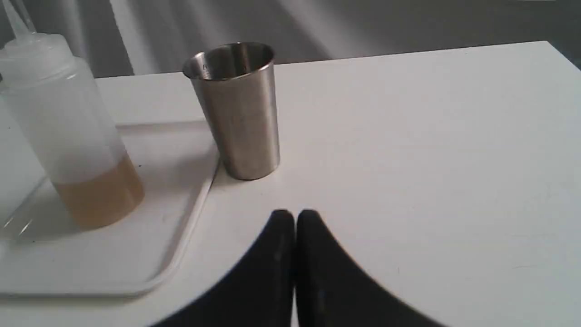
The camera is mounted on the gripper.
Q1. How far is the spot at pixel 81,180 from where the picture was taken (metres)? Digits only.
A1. 0.352

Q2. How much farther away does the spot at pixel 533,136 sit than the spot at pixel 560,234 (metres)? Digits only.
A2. 0.114

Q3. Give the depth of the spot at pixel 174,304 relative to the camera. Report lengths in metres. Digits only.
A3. 0.303

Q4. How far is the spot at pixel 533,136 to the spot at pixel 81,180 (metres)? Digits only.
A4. 0.453

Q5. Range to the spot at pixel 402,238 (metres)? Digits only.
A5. 0.338

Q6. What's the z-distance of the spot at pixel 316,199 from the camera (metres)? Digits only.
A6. 0.388

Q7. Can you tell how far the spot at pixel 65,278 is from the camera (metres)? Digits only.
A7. 0.333

